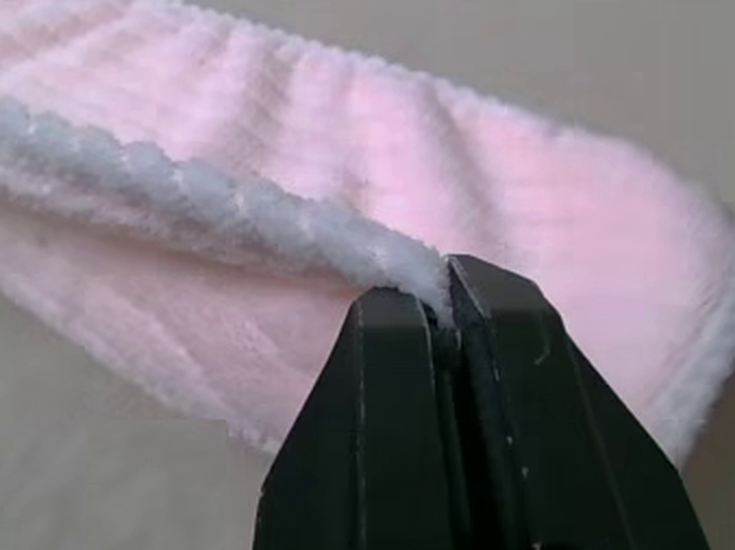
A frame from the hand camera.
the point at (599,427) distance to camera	6.8 cm
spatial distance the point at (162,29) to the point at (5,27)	6.2 cm
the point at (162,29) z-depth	29.7 cm
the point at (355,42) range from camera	31.0 cm
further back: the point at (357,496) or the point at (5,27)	the point at (5,27)
